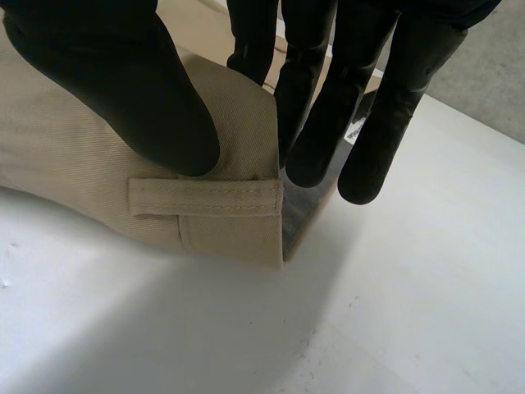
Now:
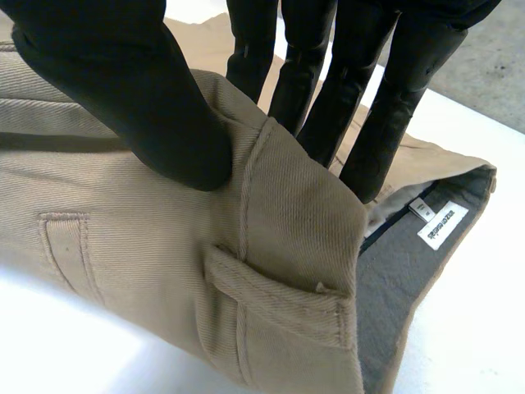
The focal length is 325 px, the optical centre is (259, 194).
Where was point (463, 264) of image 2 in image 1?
[399, 264]
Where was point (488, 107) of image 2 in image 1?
[436, 89]
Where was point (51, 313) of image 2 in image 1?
out of view
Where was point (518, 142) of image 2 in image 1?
[464, 125]
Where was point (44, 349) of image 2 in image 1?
out of view
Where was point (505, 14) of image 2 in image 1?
out of view
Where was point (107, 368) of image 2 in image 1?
out of view
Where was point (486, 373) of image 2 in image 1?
out of view
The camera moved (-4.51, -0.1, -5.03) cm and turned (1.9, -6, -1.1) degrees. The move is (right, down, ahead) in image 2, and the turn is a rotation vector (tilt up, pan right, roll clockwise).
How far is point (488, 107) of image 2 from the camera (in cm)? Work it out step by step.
Match in image 1: (436, 89)
Lens distortion: small
With the camera's turn undone = (436, 89) rotated by (-1.9, 6, 1.1) degrees = (483, 98)
Parallax in y = 98 - 107 = -9 px, too small to triangulate
Depth ≈ 57.5 cm
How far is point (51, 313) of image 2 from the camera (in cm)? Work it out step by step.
Match in image 1: out of view, so can't triangulate
Depth ≈ 13.3 cm
